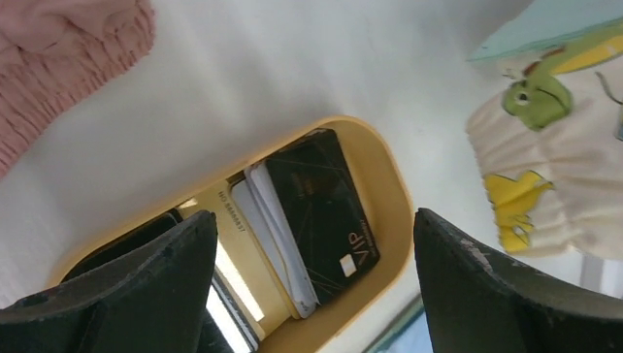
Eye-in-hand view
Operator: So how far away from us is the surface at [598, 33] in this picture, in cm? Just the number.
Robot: 16.6
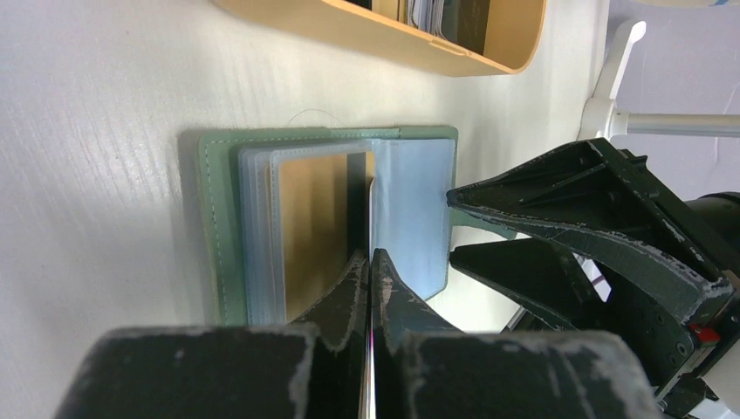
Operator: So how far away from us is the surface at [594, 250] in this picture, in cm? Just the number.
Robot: 16.7
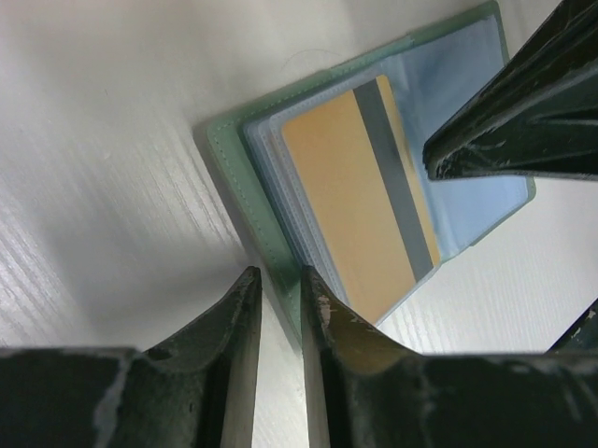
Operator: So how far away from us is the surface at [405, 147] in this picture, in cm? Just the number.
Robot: 16.4
